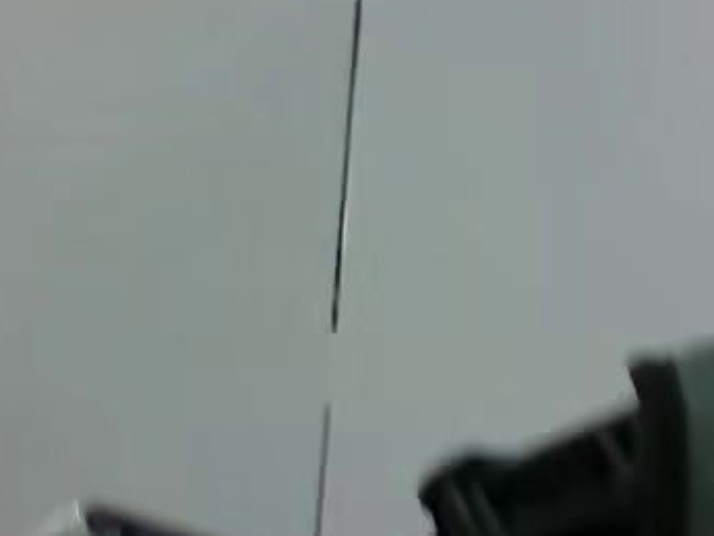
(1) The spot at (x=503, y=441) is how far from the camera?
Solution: 71.7 cm.
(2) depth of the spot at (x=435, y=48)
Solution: 72.4 cm.
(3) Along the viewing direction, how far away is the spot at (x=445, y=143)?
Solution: 72.7 cm.
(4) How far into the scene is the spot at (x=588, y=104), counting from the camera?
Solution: 73.1 cm.
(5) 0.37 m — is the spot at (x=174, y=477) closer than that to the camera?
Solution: No.
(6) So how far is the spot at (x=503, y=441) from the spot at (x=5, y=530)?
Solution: 28.5 cm.
